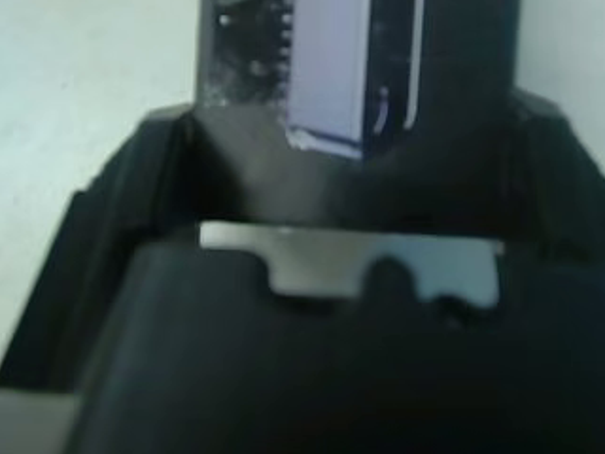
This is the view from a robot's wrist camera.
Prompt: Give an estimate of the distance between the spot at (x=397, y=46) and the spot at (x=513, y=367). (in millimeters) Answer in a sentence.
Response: distance from the spot at (x=397, y=46) to the spot at (x=513, y=367) is roughly 61mm

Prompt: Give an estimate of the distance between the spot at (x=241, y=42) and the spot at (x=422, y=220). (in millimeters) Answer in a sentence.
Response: distance from the spot at (x=241, y=42) to the spot at (x=422, y=220) is roughly 45mm

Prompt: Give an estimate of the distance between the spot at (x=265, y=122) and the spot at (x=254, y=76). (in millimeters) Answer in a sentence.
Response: distance from the spot at (x=265, y=122) to the spot at (x=254, y=76) is roughly 8mm

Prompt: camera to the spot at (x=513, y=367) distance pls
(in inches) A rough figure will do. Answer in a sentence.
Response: The spot at (x=513, y=367) appears at a camera distance of 2in.

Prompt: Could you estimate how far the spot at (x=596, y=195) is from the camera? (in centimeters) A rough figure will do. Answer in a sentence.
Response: Along the camera's viewing axis, the spot at (x=596, y=195) is 8cm out.

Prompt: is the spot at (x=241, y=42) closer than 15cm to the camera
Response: yes

